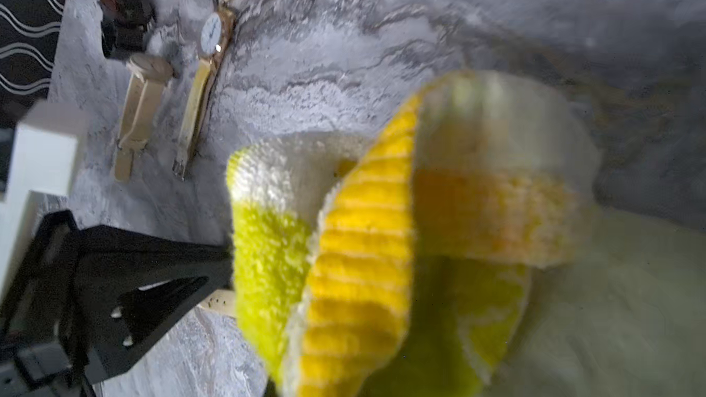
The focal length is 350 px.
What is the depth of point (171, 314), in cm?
20.1
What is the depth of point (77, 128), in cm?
14.7
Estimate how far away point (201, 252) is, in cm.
20.5
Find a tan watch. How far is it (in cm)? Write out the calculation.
Location: (216, 31)
Endpoints: (172, 167), (225, 6)
Apparent size = sqrt((225 - 172)^2 + (167 - 6)^2) = 169 px
Physical size ≈ 11.5 cm
Depth = focal length * physical size / apparent size = 350 * 11.5 / 169 = 23.8 cm
